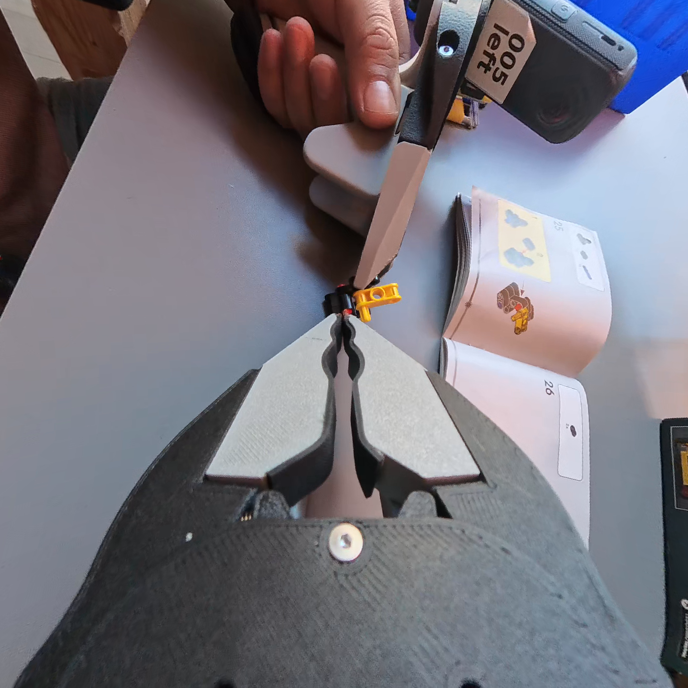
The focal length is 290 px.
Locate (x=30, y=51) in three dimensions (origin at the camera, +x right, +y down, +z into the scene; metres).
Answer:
(-0.949, -0.888, 0.875)

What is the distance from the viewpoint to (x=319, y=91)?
14.6 centimetres

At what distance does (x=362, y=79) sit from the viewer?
12.9 centimetres

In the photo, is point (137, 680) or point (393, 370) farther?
point (393, 370)

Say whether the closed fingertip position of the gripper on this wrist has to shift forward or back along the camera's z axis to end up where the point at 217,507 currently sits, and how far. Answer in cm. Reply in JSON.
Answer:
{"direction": "back", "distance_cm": 9.4}

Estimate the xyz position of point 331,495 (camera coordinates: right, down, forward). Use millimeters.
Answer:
(-6, 73, 139)

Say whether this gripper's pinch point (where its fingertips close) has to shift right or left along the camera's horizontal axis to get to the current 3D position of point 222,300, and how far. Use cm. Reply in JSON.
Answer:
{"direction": "left", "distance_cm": 6.3}

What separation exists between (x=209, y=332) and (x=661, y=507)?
11.61 inches

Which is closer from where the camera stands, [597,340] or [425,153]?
[425,153]

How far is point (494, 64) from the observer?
0.551 feet

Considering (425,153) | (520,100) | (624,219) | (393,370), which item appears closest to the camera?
(393,370)

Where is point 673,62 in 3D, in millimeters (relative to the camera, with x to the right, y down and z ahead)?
(304, -260, 267)

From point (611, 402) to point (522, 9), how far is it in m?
0.236

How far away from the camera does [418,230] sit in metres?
0.199

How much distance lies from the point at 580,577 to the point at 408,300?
0.148m

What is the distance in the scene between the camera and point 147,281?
14.5 cm

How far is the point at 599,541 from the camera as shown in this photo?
0.549 ft

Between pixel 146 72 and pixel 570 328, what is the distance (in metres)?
0.306

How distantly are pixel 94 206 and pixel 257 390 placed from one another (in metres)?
0.145

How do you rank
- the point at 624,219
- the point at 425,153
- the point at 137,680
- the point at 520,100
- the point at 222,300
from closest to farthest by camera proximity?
the point at 137,680, the point at 425,153, the point at 222,300, the point at 520,100, the point at 624,219

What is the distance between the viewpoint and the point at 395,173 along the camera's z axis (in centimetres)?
12.6

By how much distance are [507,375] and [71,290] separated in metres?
0.234

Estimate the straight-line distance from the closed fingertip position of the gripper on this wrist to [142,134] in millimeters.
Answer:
157

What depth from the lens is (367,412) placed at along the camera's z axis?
0.080 meters

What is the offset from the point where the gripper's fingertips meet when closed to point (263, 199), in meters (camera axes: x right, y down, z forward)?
(-0.048, -0.074, 0.022)

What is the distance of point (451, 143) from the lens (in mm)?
232
